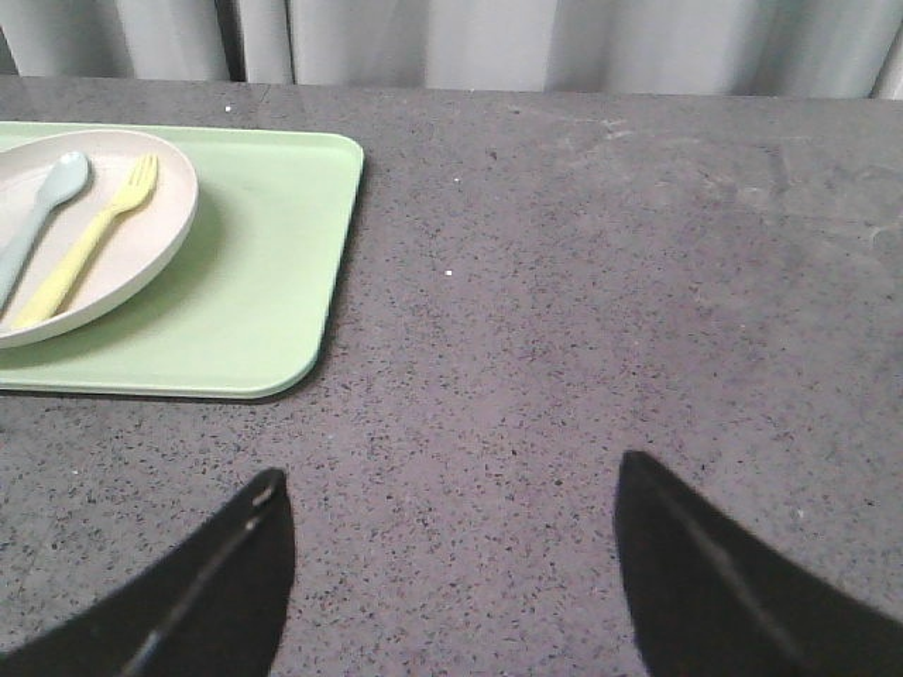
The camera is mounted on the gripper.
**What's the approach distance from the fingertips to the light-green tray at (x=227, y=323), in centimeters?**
Estimated 28.8 centimeters.

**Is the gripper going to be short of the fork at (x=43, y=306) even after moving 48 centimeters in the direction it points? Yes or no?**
No

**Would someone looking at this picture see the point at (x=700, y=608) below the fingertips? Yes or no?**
Yes.

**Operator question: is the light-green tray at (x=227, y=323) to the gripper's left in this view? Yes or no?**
Yes

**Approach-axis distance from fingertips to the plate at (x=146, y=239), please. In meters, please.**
Looks like 0.362 meters.

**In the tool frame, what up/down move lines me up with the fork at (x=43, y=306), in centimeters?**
In the end effector's frame, the vertical correction needed to align with the fork at (x=43, y=306) is 6.7 centimeters down.

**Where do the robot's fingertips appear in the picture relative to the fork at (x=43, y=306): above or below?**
The robot's fingertips appear below the fork at (x=43, y=306) in the picture.

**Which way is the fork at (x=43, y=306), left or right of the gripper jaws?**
For the fork at (x=43, y=306), it's left.

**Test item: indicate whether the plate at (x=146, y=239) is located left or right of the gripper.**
Easy: left.

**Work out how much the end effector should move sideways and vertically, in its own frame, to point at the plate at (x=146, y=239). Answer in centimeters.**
In the tool frame, pointing the fingers straight at the plate at (x=146, y=239) calls for a shift of 20.9 centimeters to the left and 4.2 centimeters down.

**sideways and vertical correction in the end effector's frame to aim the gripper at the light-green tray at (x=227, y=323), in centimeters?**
Move the gripper 13.5 centimeters to the left and 7.5 centimeters down.

